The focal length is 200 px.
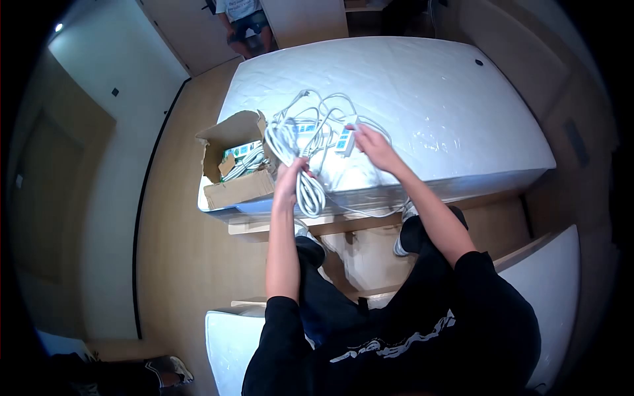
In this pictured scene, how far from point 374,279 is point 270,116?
93.8 centimetres

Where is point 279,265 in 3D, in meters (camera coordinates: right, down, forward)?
(-0.072, 0.137, 0.386)

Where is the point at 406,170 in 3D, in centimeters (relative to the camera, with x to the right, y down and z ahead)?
(17.7, -5.1, 36.5)

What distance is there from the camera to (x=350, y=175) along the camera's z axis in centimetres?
70.5

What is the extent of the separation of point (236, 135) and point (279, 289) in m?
0.674

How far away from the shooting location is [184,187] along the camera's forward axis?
1381 millimetres

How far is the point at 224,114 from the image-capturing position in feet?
3.188

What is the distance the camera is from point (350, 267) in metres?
1.005

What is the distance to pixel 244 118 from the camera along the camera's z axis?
79.9 centimetres

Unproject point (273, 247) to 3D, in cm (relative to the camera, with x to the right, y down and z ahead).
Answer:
(-8.4, 10.2, 39.5)

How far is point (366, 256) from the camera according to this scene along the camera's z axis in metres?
1.021

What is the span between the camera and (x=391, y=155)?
0.371 meters

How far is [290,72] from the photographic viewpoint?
945mm

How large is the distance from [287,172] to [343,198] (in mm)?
357

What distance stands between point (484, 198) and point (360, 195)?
53.1 cm

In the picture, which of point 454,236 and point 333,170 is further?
point 333,170

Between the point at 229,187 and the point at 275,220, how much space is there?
333 mm

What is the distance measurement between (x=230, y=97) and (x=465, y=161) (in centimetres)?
122.4

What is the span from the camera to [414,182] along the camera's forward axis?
361 millimetres
